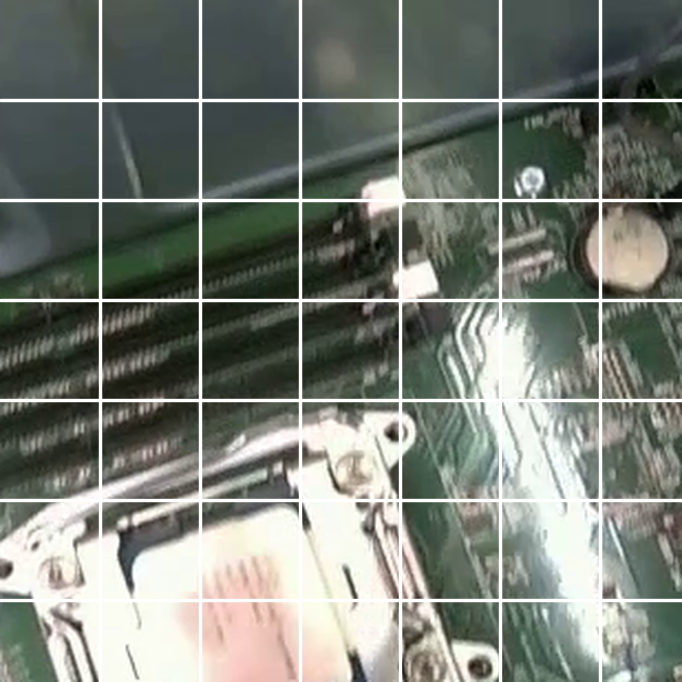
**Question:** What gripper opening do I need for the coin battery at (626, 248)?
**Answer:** 21 mm

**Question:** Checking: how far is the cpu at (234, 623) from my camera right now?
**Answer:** 189 mm

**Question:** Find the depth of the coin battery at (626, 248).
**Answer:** 205 mm

